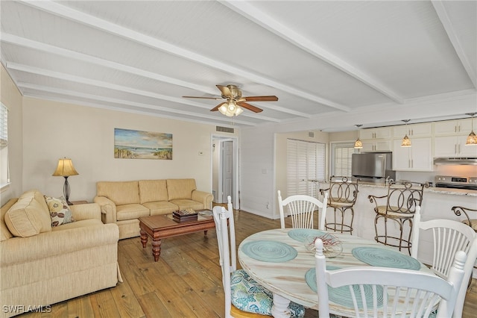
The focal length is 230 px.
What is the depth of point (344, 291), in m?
1.130
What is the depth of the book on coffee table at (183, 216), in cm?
348.8
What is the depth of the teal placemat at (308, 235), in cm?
206.2
